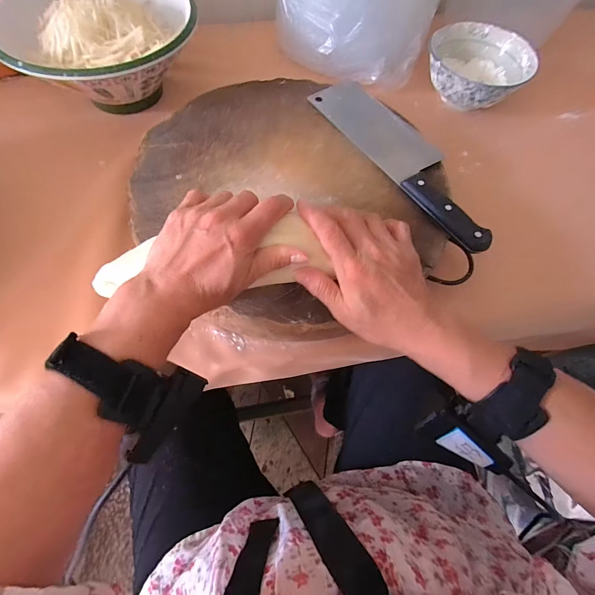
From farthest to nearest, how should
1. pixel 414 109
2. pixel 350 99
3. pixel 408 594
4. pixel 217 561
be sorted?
pixel 414 109 → pixel 350 99 → pixel 217 561 → pixel 408 594

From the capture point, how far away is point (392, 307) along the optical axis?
257 millimetres

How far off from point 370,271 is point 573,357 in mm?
1191

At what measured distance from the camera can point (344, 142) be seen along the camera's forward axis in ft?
1.322

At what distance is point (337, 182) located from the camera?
1.249ft

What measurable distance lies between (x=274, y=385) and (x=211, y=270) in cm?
80.2

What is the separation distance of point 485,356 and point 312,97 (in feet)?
1.250

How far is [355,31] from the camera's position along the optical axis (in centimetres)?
44.8

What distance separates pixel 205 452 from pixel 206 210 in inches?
12.80

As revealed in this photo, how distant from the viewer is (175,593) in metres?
0.309

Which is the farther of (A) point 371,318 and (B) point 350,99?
(B) point 350,99

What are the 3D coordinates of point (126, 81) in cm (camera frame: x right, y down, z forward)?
(-19.6, -24.7, 37.7)

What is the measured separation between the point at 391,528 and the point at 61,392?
26.8 cm

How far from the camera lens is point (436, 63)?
1.502ft

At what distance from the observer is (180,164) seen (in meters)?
0.378

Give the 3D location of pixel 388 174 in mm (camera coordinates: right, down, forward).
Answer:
(105, -142, 380)

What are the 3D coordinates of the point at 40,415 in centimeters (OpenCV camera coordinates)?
(-14.2, 6.5, 18.1)

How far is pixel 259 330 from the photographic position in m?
0.315

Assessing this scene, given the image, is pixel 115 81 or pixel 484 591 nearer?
pixel 484 591

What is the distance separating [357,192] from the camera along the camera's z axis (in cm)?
37.5

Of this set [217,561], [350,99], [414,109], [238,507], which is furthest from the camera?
[414,109]

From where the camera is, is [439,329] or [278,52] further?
[278,52]

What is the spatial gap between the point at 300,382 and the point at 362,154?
751 millimetres
